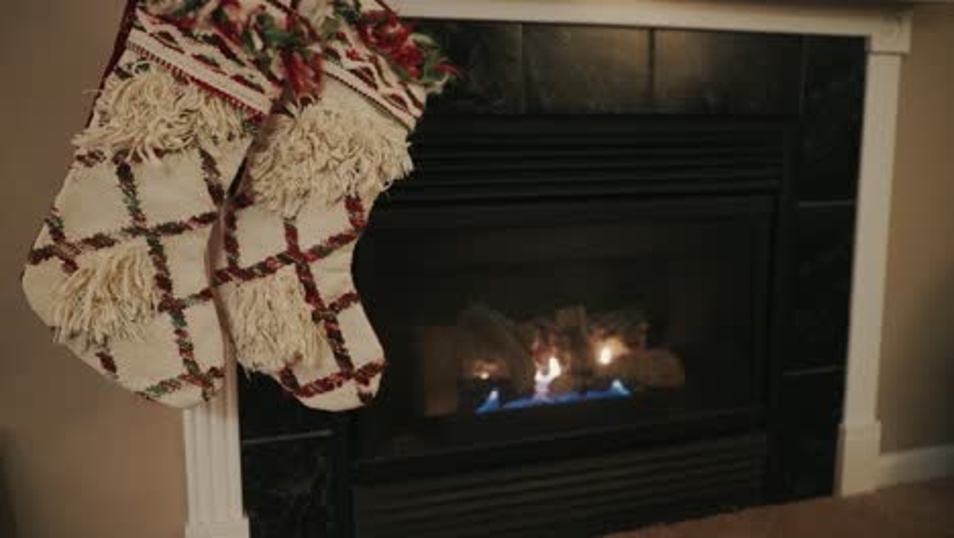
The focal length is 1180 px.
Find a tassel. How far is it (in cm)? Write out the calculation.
Location: (155, 117)
Edges: (74, 139), (241, 115)
Span in pixels = sqrt((241 - 74)^2 + (139 - 115)^2) = 169 px
Real span ≈ 18.0 cm
Distance from the camera = focal length * real span / span in pixels = 1180 * 18.0 / 169 = 125.7 cm
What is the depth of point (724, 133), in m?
1.751
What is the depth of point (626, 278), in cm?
183.0
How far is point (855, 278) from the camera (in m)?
1.874
